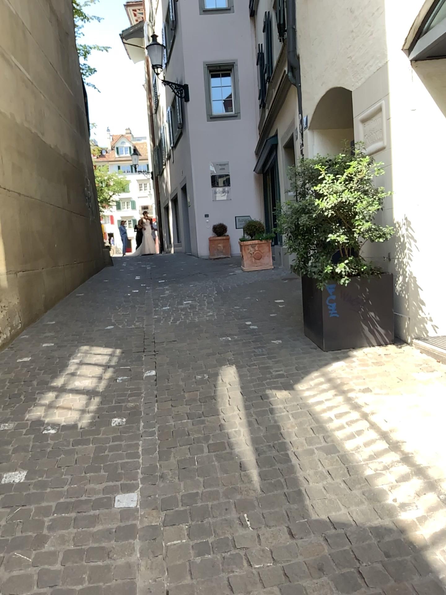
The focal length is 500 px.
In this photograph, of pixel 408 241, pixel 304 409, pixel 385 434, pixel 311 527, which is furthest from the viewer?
pixel 408 241

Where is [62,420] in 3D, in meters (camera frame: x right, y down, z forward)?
(-1.02, 0.79, 3.16)

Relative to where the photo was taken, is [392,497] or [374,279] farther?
[374,279]

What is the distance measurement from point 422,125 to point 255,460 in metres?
2.94

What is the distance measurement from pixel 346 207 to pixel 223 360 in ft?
5.20

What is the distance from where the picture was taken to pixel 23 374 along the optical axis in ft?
13.2

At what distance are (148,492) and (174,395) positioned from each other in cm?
116

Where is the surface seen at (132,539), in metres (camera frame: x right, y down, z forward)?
(-0.38, 1.02, 2.08)

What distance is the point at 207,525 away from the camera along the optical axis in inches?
84.2

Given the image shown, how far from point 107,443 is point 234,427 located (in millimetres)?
743

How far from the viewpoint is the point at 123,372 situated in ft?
13.3

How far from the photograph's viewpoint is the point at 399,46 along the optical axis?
3.98 m

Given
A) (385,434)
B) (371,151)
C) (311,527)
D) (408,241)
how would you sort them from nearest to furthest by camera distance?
(311,527)
(385,434)
(408,241)
(371,151)

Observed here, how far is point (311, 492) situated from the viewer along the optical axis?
7.46ft

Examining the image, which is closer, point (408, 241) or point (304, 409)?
point (304, 409)

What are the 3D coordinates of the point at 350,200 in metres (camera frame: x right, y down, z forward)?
(0.95, -0.72, 3.75)

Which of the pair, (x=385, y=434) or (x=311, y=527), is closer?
(x=311, y=527)

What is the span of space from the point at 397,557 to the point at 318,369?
76.3 inches

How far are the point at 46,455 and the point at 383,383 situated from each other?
2.15m

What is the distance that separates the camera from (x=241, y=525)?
2117 millimetres

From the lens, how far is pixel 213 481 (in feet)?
8.01

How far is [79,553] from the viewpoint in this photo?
2004mm

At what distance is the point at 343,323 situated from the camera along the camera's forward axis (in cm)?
411
